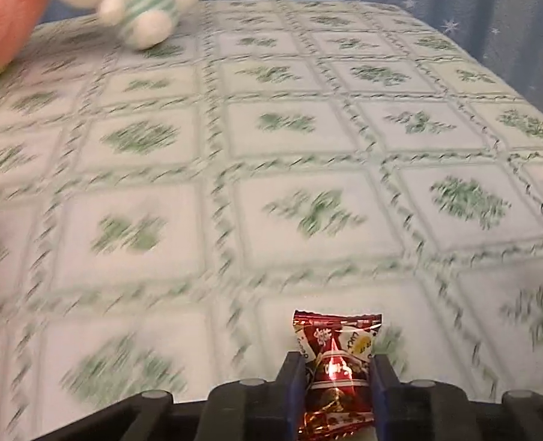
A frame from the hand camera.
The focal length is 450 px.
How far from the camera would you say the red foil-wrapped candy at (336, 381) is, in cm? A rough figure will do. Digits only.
14
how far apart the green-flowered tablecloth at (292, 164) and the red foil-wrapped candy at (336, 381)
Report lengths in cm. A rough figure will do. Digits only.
16
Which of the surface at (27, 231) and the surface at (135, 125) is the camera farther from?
surface at (135, 125)
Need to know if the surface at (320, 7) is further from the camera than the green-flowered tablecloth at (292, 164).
Yes.
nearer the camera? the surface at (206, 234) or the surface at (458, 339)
surface at (458, 339)
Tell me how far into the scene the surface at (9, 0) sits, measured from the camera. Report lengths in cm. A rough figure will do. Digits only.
31
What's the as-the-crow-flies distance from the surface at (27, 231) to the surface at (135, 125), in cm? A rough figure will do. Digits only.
11
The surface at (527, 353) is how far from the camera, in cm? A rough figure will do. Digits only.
17
